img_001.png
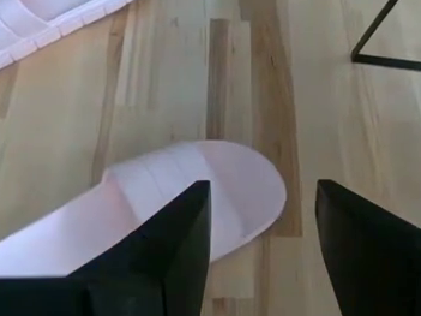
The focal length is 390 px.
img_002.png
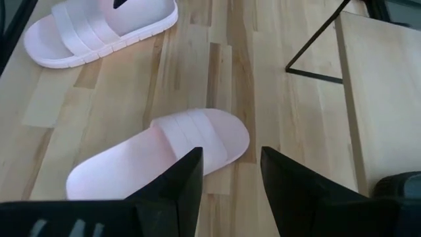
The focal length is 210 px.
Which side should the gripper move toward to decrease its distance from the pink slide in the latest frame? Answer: left
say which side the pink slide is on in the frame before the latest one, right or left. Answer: left
